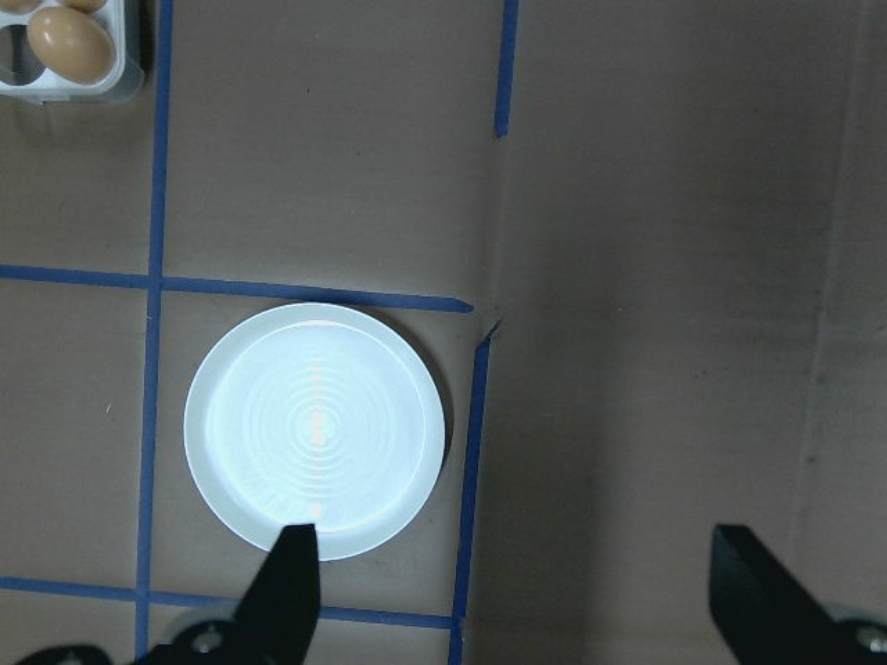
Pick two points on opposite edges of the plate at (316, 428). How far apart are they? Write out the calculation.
Physical size ≈ 18.4 cm
Edge pixels: (186, 406), (443, 453)
Size in the image = sqrt((443 - 186)^2 + (453 - 406)^2) = 261 px
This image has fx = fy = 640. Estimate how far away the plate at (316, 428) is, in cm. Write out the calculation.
Depth = focal length * physical size / size in the image = 640 * 18.4 / 261 = 45.1 cm
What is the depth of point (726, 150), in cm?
43.9
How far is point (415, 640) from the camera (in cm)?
47.8
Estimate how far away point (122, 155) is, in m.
0.45
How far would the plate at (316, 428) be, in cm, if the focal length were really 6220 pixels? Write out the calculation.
Depth = focal length * physical size / size in the image = 6220 * 18.4 / 261 = 438.5 cm
